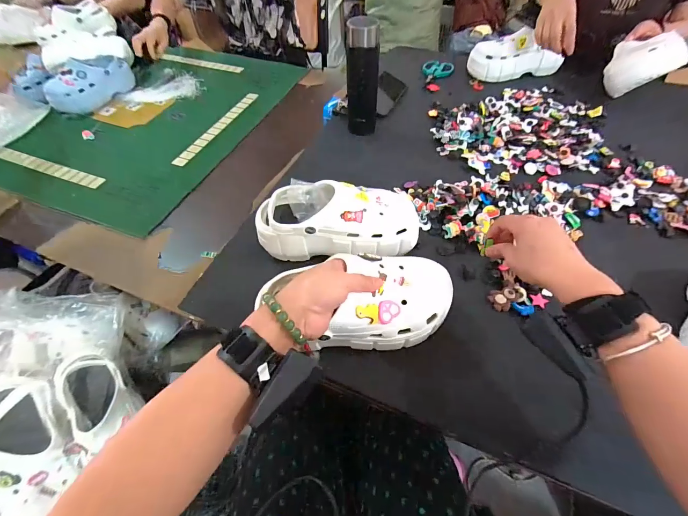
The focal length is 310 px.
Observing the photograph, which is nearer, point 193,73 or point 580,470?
point 580,470

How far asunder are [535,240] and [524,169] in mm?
342

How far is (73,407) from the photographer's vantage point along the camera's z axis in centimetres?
53.0

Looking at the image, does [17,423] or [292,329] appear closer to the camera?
[292,329]

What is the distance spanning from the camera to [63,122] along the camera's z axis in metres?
0.953

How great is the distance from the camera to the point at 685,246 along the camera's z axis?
0.499 meters

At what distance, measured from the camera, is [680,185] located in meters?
0.573

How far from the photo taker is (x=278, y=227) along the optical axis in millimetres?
454

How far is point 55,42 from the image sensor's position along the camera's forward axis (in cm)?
102.5

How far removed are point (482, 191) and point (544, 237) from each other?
9.00 inches

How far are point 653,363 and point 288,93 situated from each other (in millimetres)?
1119

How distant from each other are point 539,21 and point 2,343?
48.82 inches

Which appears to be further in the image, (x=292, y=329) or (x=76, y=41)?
(x=76, y=41)

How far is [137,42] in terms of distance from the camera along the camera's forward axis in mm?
1017

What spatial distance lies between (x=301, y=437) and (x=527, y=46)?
0.999 metres

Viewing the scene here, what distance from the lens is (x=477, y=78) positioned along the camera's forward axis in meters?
0.821

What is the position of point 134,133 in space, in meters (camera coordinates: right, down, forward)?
(-0.630, -0.374, 0.948)

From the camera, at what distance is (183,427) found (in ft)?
0.833

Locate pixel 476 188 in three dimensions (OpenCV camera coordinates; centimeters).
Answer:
(23.6, -12.4, 56.1)

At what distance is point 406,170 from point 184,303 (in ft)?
1.635

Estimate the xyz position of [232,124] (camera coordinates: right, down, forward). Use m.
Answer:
(-0.332, -0.397, 0.937)

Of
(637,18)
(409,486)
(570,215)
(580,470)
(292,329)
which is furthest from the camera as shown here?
(637,18)

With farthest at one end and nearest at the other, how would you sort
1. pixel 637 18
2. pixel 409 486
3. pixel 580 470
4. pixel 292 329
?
pixel 637 18, pixel 409 486, pixel 580 470, pixel 292 329
